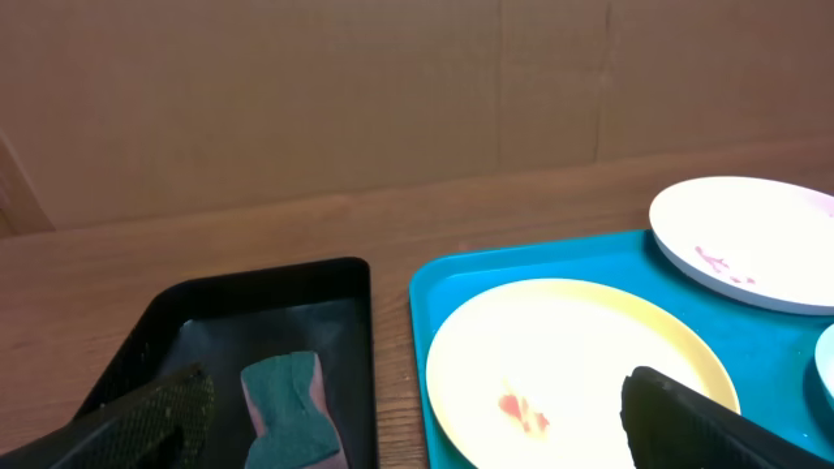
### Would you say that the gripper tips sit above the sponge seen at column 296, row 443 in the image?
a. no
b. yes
b

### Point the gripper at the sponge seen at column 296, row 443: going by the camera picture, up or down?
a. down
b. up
a

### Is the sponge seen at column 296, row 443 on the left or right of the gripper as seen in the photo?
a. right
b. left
b

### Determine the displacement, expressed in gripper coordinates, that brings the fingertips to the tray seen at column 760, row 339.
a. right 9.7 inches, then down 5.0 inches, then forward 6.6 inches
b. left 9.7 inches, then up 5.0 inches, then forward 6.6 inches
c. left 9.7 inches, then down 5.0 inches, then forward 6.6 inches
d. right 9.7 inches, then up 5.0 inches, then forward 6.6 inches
a

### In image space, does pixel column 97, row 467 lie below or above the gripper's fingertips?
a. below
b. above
a

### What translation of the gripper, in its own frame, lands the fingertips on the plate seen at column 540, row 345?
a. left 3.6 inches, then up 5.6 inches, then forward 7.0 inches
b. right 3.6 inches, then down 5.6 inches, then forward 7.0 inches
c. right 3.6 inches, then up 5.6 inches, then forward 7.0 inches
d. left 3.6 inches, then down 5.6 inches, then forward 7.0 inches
b

